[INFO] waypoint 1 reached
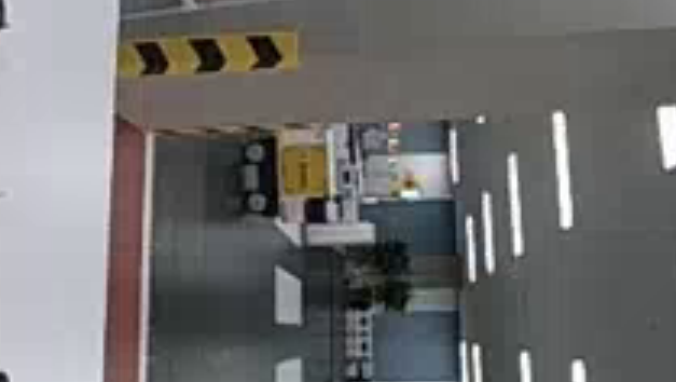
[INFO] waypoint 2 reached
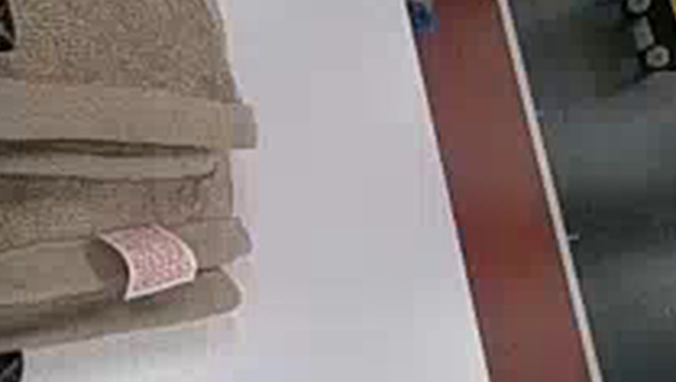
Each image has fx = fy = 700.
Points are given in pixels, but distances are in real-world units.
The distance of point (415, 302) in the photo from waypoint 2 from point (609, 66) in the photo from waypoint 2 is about 14 ft.
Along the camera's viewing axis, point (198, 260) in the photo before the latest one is 14 ft out.
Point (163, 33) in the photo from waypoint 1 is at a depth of 7 ft.
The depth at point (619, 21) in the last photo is 16 ft.
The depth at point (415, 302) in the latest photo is 1 ft.
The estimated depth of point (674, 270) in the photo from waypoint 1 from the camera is 14 ft.
